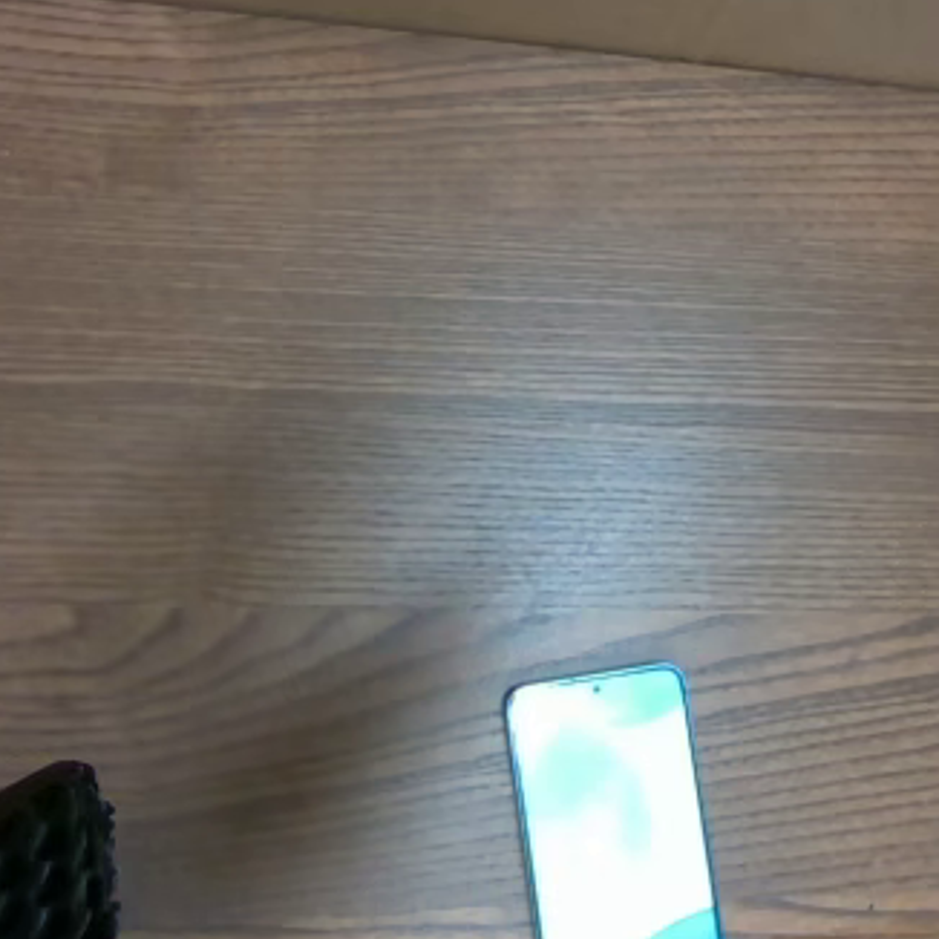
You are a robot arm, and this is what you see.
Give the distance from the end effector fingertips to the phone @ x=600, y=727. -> approx. 29.9 cm
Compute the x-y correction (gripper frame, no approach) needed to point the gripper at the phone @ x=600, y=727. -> right by 1.6 cm / down by 18.8 cm
